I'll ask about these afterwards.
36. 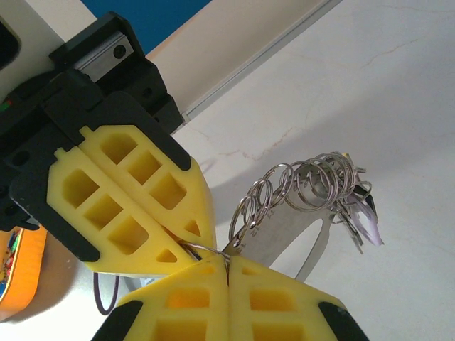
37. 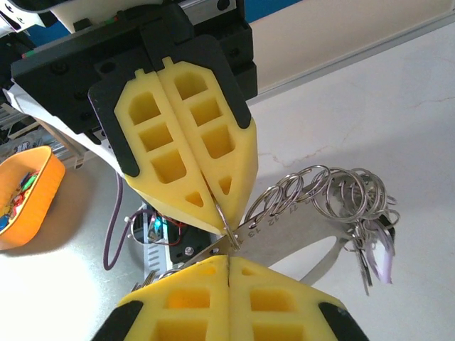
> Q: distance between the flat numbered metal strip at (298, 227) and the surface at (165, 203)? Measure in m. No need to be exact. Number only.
0.07
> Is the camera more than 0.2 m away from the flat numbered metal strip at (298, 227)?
no
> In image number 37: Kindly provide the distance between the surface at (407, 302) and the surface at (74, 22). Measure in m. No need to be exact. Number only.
0.40
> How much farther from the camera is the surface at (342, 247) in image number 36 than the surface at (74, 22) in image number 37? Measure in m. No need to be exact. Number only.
0.24
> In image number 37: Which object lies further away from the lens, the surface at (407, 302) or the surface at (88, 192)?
surface at (88, 192)
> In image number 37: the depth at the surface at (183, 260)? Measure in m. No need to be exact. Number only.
0.43
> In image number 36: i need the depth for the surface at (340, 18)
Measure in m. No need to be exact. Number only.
0.56
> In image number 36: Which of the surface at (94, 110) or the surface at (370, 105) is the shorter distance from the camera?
surface at (94, 110)
